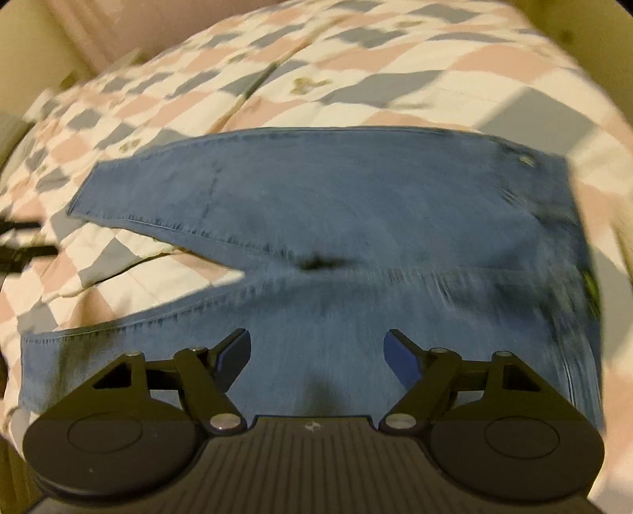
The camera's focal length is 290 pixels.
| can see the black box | false |
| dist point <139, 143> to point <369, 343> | 64.6 centimeters |
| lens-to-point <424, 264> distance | 26.6 centimeters |
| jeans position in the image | <356, 222> |
